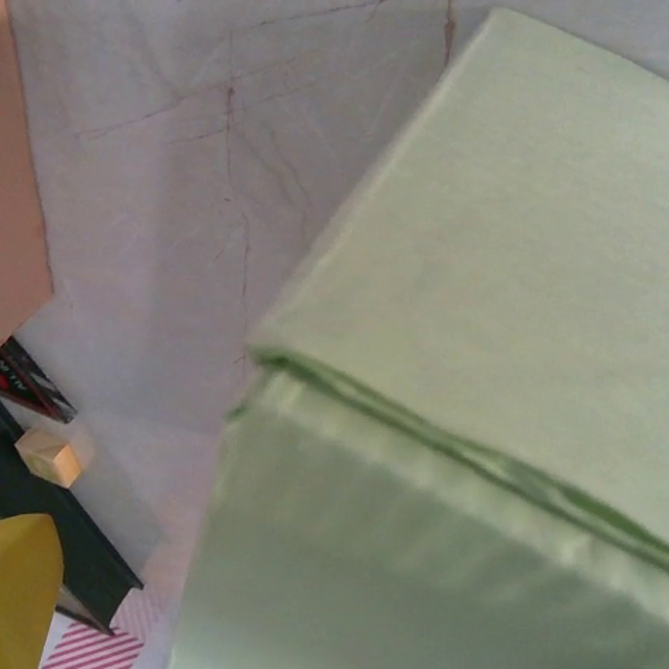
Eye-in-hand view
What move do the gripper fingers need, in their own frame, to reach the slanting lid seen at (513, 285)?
2.2 centimeters to the right; 5.3 centimeters up; 1.8 centimeters back
